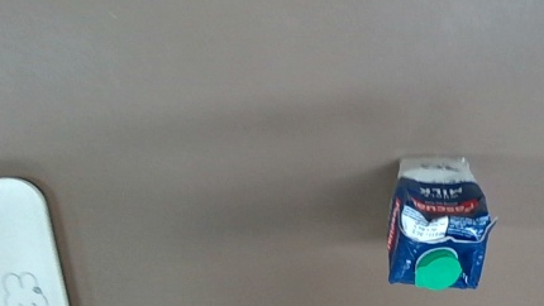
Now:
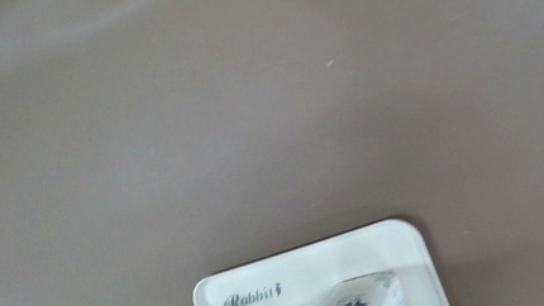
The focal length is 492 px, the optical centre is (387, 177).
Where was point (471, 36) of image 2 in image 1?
[120, 35]
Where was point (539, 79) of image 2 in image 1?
[173, 93]
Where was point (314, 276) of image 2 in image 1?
out of view
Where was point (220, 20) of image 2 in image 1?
out of view
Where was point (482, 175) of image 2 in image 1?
[112, 162]
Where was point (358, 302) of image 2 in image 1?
out of view
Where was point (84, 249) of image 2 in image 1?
out of view
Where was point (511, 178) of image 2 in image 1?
[136, 173]
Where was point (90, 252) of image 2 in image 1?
out of view
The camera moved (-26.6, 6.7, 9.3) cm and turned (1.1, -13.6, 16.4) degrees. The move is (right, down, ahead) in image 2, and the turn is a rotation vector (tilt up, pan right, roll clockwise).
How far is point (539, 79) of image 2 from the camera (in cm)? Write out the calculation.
Same point in image 1: (173, 93)
Lens distortion: small
Corrected for the turn = (173, 93) rotated by (-1.1, 13.6, -16.4) degrees = (288, 152)
Parallax in x = 288 - 539 = -251 px
Pixels from centre = 288 - 387 = -99 px
Depth = (focal length * move right - pixels from centre * move ahead) / parallax = (492 * (-26.6) - (-99) * 9.3) / (-251) = (-13087.2 - (-920.7)) / (-251) = -12166.5 / (-251) = 48.5 cm
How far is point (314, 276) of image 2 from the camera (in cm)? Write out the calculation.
Same point in image 1: out of view, so can't triangulate
Depth by eye ≈ 58.0 cm
